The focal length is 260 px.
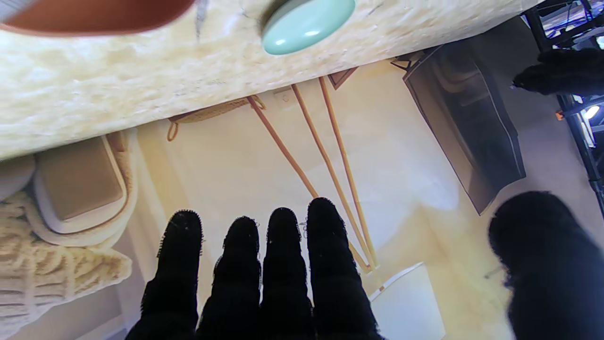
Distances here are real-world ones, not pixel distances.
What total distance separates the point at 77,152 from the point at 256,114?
297 millimetres

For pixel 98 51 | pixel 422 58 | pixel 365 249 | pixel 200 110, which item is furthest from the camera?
pixel 422 58

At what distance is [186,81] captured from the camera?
1.048ft

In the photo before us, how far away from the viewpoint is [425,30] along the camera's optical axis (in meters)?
0.527

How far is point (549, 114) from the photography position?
2.488 ft

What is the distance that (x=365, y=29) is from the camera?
0.387 meters

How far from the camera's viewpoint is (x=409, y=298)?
52.8 centimetres

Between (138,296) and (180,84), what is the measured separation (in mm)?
281

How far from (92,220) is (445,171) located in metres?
0.720

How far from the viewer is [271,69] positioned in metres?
0.400

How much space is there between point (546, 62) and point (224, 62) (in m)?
0.372

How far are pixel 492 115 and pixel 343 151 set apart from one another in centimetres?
54.6

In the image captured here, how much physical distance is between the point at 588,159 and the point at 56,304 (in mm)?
1263

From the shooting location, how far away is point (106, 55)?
209 millimetres

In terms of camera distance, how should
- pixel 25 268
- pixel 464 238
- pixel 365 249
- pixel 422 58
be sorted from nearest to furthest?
pixel 25 268
pixel 365 249
pixel 464 238
pixel 422 58

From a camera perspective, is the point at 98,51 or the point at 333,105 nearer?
the point at 98,51

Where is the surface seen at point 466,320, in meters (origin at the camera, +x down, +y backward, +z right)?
(0.332, -0.557, 0.385)

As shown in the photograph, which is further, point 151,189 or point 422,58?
point 422,58

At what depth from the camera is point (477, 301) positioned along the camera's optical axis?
22.64 inches

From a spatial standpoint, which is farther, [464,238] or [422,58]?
[422,58]

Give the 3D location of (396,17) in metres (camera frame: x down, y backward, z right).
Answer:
(-0.228, -0.385, 0.159)

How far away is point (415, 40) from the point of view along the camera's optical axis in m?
0.577

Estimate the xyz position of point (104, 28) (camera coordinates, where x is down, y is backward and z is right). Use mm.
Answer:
(-71, -128, -93)
